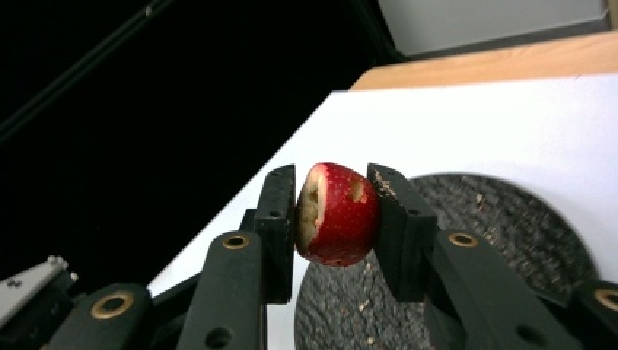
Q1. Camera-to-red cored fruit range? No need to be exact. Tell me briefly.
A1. I'd estimate 86mm.

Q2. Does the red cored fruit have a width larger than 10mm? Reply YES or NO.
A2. YES

